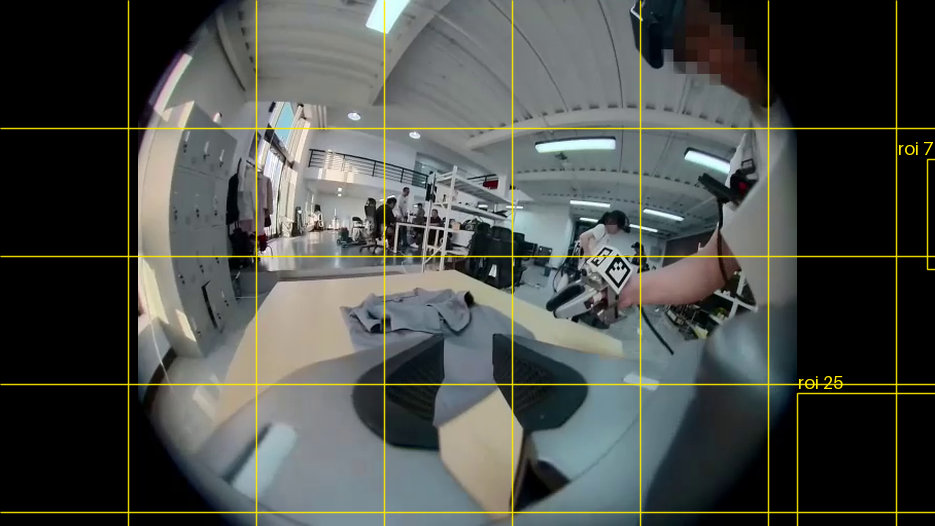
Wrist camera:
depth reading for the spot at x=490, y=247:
2.09 m
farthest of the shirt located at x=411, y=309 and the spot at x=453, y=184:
the spot at x=453, y=184
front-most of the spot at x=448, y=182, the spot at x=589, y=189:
the spot at x=448, y=182
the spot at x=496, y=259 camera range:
2.06 m
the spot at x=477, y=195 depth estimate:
3.13 m
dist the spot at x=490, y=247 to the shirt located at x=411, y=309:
1.79 m
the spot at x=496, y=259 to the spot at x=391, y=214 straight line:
2.56 m
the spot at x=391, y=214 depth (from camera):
3.20 m
